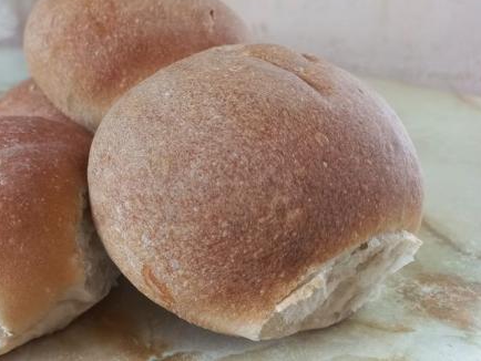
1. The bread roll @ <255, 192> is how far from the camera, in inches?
12.6 inches
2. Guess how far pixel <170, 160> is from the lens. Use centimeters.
33.0 centimeters
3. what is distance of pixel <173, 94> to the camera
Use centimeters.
34.4 centimeters
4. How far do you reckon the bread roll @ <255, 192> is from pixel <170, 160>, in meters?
0.028 meters
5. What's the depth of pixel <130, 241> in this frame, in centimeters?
33.6 centimeters
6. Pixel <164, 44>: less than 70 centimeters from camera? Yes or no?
yes
